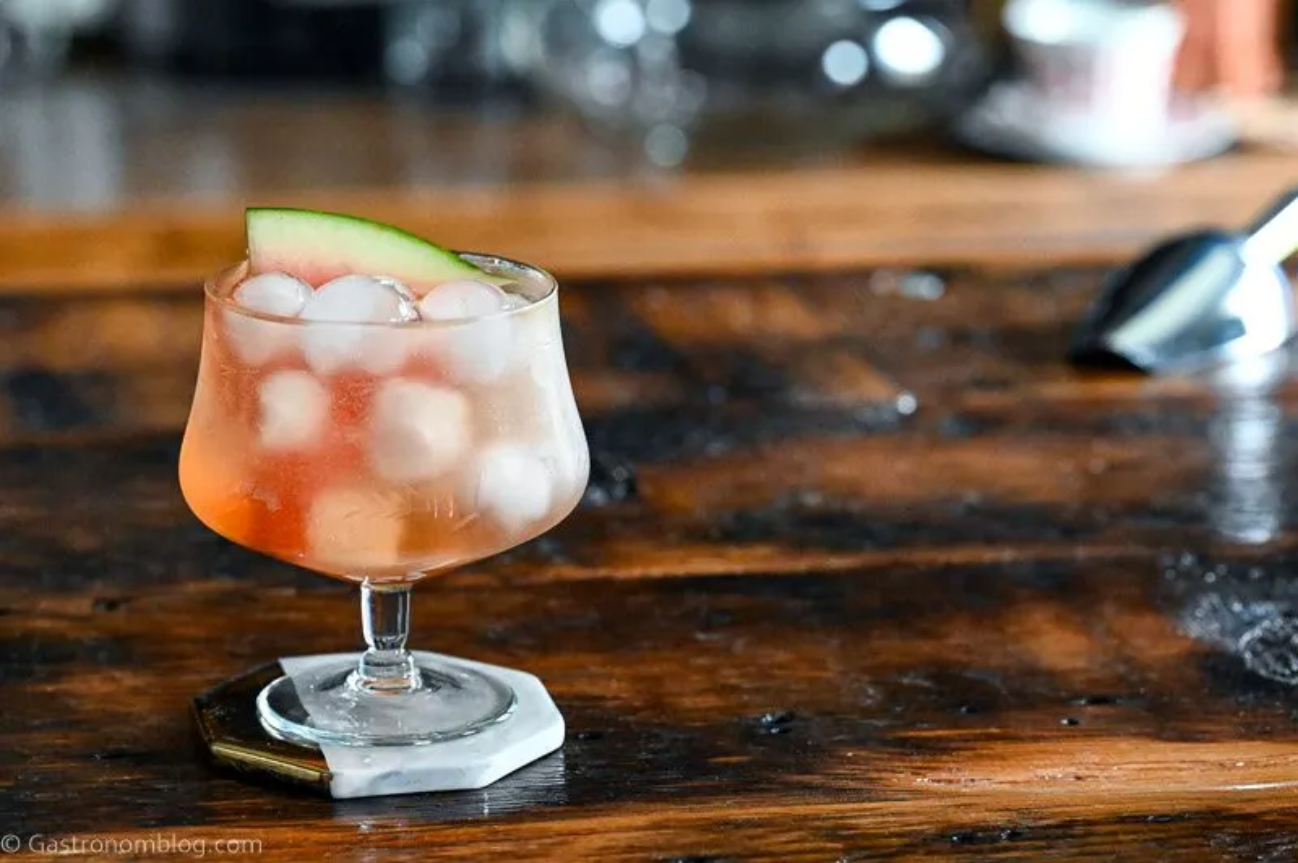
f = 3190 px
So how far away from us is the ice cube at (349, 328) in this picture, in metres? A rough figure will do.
0.81 metres

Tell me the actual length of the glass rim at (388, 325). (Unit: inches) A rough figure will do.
4 inches

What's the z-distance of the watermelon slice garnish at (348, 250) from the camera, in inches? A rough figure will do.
33 inches

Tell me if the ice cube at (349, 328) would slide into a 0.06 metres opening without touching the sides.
yes

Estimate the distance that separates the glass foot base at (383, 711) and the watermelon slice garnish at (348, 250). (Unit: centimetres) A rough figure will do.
12 centimetres

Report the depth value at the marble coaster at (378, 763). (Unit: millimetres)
822 millimetres

